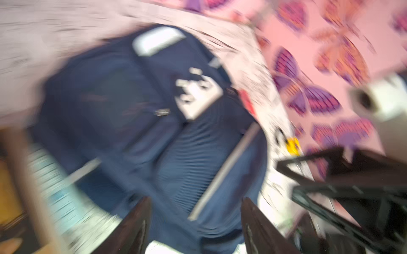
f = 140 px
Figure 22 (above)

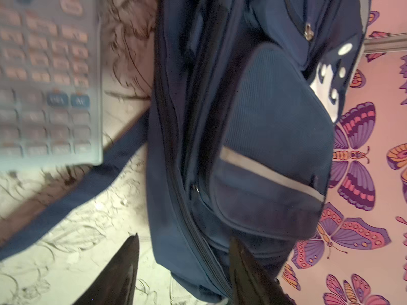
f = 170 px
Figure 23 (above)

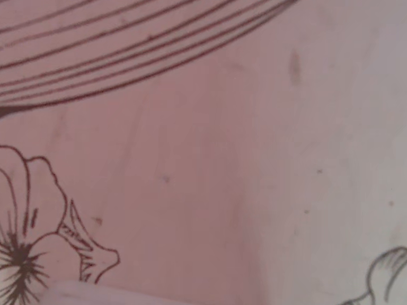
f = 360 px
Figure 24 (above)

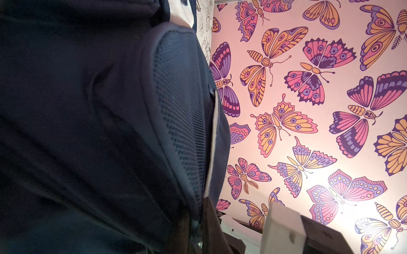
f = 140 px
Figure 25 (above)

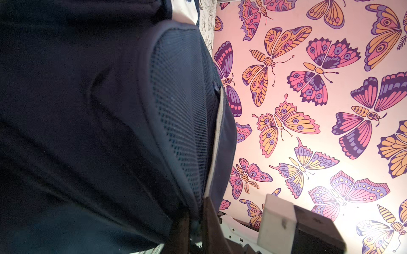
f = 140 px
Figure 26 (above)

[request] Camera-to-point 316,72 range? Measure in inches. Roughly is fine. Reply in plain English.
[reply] Measured from the camera, point 316,72 is 22 in away.
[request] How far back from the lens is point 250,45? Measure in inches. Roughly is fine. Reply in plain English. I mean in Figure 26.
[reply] The distance from the camera to point 250,45 is 25 in.
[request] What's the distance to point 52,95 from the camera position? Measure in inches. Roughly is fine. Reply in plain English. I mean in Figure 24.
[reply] Looking through the camera, point 52,95 is about 3 in away.
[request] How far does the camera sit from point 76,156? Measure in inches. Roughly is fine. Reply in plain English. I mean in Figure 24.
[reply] Point 76,156 has a depth from the camera of 3 in.
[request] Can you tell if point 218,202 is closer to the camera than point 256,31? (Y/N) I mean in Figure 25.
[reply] N
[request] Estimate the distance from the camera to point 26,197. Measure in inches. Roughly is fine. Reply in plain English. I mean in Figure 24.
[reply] The depth at point 26,197 is 3 in.
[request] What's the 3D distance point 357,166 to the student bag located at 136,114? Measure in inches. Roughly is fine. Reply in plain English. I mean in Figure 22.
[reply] Point 357,166 and the student bag located at 136,114 sit about 12 in from each other.
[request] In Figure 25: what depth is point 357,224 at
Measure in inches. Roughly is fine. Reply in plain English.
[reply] The distance between the lens and point 357,224 is 23 in.
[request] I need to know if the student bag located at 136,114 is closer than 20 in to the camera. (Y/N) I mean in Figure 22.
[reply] Y
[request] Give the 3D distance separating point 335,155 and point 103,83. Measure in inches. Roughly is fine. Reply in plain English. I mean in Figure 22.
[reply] Point 335,155 and point 103,83 sit about 13 in from each other.
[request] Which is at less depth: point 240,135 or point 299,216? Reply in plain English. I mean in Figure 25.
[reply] Between point 240,135 and point 299,216, the lens is nearest to point 299,216.
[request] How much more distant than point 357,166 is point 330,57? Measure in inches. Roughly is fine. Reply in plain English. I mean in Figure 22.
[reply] From the viewpoint, point 330,57 is farther than point 357,166 by approximately 14 in.
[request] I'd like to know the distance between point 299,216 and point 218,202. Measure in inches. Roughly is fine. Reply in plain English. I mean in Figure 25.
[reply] In the real scene, point 299,216 and point 218,202 are separated by 31 in, point to point.
